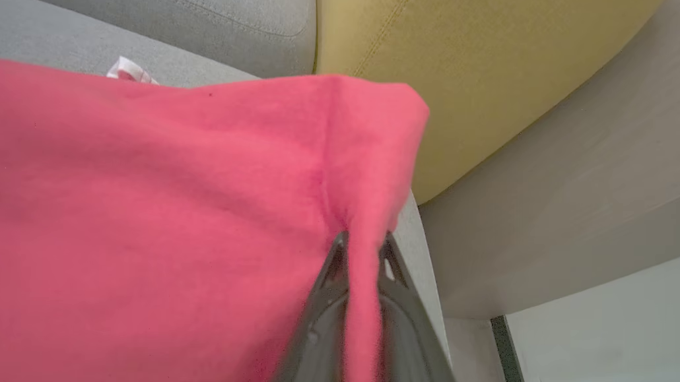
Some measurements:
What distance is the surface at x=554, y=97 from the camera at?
44.0 cm
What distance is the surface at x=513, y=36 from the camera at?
35.9 cm
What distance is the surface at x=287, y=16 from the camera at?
46.6 cm
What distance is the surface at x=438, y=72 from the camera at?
39.3 cm
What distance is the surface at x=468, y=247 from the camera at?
57.7 cm
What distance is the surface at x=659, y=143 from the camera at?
36.2 cm
